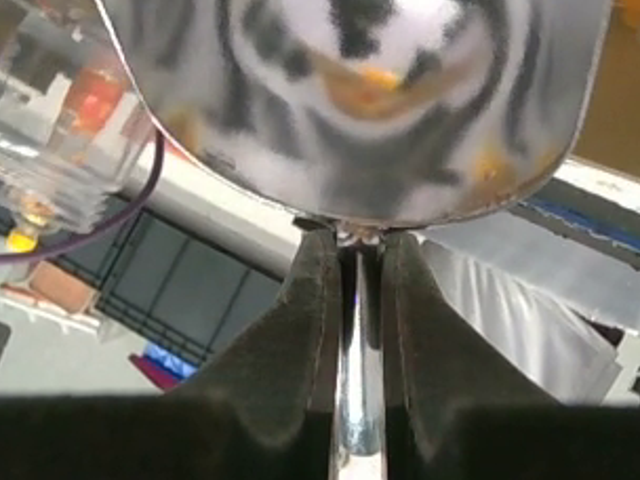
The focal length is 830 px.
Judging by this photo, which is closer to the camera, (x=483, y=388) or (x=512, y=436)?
(x=512, y=436)

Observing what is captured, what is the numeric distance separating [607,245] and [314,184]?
34.7 cm

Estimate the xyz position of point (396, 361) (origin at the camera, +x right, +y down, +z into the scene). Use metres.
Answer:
(0.008, 0.013, 0.089)

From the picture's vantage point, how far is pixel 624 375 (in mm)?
1148

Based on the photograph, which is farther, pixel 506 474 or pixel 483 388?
pixel 483 388

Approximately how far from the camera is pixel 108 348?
278.8 centimetres

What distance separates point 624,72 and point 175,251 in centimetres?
252.9

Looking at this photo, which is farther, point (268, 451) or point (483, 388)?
point (483, 388)

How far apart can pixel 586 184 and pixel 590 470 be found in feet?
1.044

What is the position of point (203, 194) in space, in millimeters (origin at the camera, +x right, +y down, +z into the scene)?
(-368, -149, 2661)

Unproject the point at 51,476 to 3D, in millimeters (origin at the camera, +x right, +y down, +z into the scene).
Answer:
(-11, 9, 35)

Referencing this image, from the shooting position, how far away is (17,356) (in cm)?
287.8

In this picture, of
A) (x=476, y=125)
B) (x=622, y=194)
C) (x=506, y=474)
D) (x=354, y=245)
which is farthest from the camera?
(x=622, y=194)

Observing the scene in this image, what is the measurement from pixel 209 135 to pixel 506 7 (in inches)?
1.71

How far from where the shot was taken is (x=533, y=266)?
709mm

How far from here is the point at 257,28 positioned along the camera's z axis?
97 millimetres

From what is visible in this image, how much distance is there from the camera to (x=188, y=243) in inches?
102.82

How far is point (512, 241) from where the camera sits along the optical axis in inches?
24.00

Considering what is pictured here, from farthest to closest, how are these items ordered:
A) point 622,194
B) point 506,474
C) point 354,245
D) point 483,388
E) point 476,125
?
1. point 622,194
2. point 354,245
3. point 476,125
4. point 483,388
5. point 506,474

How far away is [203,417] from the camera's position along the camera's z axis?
0.131 feet

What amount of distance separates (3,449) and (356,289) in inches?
3.20

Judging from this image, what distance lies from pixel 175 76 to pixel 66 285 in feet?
8.911

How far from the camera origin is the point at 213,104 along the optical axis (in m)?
0.107
